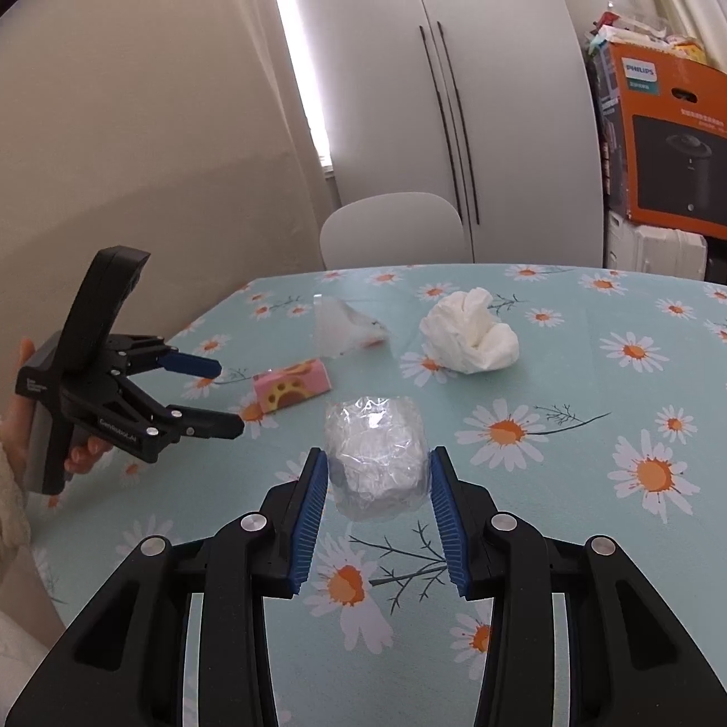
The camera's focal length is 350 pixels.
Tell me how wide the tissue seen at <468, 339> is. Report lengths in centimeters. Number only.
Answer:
5.8
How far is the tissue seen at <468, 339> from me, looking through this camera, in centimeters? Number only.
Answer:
23.9
